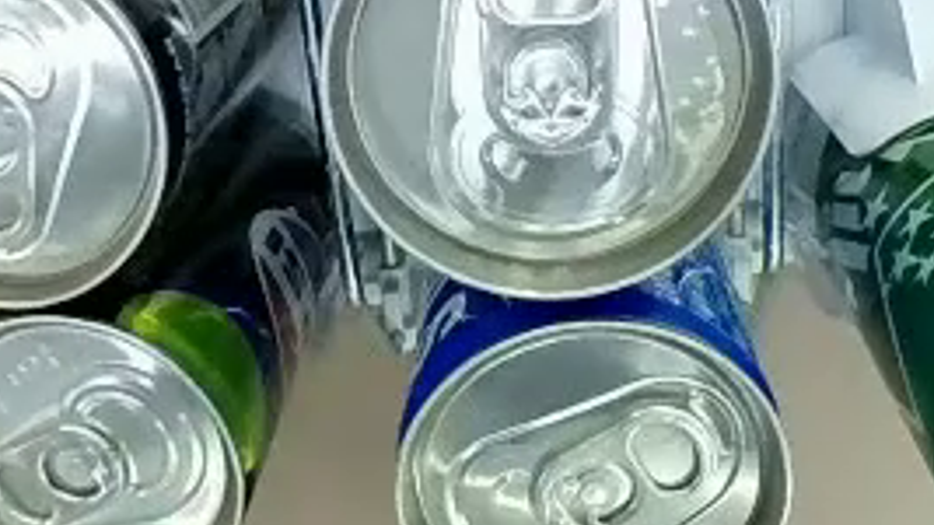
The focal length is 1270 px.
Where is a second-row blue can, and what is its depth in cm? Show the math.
Location: (596, 477)
Edges: (401, 484), (783, 434)
Size in the image = √((783 − 401)² + (484 − 434)²) = 385 px
Real size ≈ 5.0 cm
Distance = focal length × real size / size in the image = 1270 × 5.0 / 385 = 16.5 cm
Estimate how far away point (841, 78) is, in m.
0.244
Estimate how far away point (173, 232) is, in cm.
19.7
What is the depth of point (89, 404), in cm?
17.9
